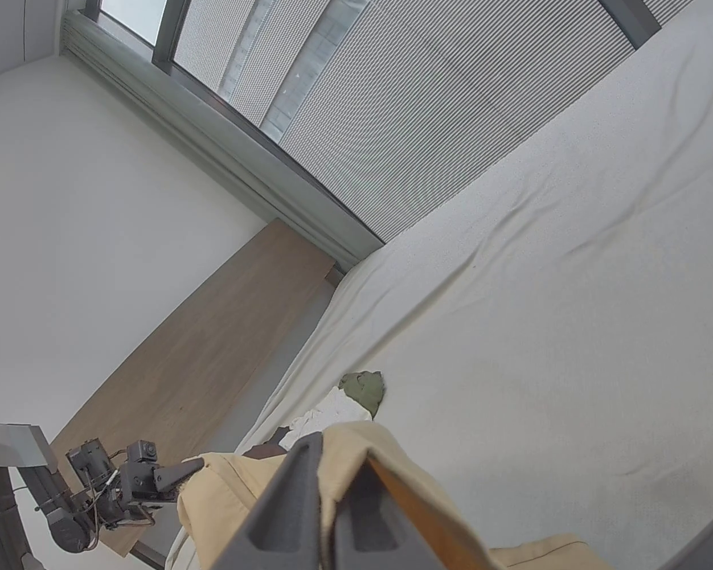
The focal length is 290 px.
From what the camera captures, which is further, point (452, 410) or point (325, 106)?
point (325, 106)

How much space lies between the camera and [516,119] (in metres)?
0.93

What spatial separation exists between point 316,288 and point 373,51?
41.18 inches

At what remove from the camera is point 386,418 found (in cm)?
45.9

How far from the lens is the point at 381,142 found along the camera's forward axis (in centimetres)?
118.8

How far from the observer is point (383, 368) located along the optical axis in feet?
1.91

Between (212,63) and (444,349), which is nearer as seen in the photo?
(444,349)

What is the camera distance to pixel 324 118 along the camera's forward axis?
3.963ft

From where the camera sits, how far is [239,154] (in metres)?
1.23

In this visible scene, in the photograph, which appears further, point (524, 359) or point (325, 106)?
point (325, 106)

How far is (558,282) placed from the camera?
1.198 feet

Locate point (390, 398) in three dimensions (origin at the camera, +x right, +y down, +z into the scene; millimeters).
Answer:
(61, 195, 493)

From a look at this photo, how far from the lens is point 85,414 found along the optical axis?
25.57 inches

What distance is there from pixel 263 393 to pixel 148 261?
0.72m

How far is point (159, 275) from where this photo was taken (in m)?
1.05

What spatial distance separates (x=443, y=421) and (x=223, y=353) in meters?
0.89

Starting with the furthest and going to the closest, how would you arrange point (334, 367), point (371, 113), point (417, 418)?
point (371, 113) > point (334, 367) > point (417, 418)

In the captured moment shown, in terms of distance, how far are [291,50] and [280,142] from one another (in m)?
0.45

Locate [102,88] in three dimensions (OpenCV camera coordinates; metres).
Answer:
(-1.499, -1.204, 1.175)

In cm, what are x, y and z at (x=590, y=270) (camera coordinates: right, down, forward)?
(30.2, -1.8, 32.9)

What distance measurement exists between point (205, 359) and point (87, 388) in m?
0.44

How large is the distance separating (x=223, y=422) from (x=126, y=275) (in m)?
0.69

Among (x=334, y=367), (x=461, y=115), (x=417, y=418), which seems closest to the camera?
(x=417, y=418)
